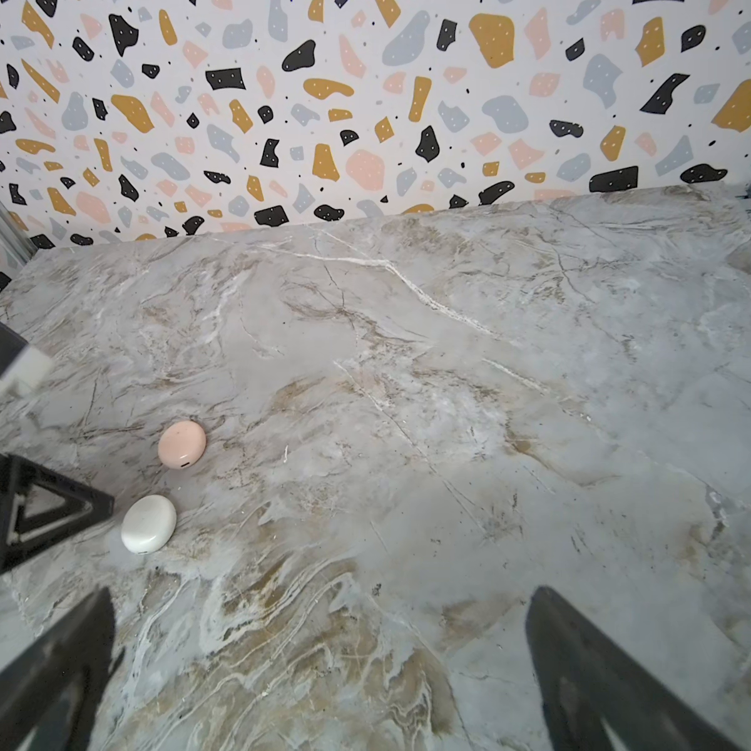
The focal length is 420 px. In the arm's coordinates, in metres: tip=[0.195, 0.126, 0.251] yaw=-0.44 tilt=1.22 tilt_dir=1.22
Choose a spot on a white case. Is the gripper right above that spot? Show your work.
White case: at (149, 524)
Going straight down, the gripper lands at: (403, 721)
Gap right in the picture ≈ -0.215 m
Gap up in the picture ≈ 0.141 m
Picture right, in the arm's axes = (cos(yaw), sin(yaw)) = (cos(-0.44), sin(-0.44)) = (0.905, -0.426)
Picture up, in the arm's axes = (-sin(yaw), cos(yaw)) = (0.426, 0.905)
Move = gap right × picture right + gap up × picture up = -0.215 × (0.905, -0.426) + 0.141 × (0.426, 0.905) = (-0.135, 0.219) m
New position = tip + move = (0.195, 0.126) + (-0.135, 0.219) = (0.060, 0.345) m
Distance to move = √((-0.135)² + 0.219²) = 0.257 m
Lined up (within 0.02 m)? 0.257 ≥ 0.02, so no
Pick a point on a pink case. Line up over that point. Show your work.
Pink case: at (181, 442)
Going straight down, the gripper lands at: (403, 721)
Gap right in the picture ≈ -0.195 m
Gap up in the picture ≈ 0.214 m
Picture right, in the arm's axes = (cos(yaw), sin(yaw)) = (cos(-0.44), sin(-0.44)) = (0.905, -0.426)
Picture up, in the arm's axes = (-sin(yaw), cos(yaw)) = (0.426, 0.905)
Move = gap right × picture right + gap up × picture up = -0.195 × (0.905, -0.426) + 0.214 × (0.426, 0.905) = (-0.085, 0.277) m
New position = tip + move = (0.195, 0.126) + (-0.085, 0.277) = (0.110, 0.403) m
Distance to move = √((-0.085)² + 0.277²) = 0.290 m
Lined up to begin with (within 0.02 m)? 0.290 ≥ 0.02, so no
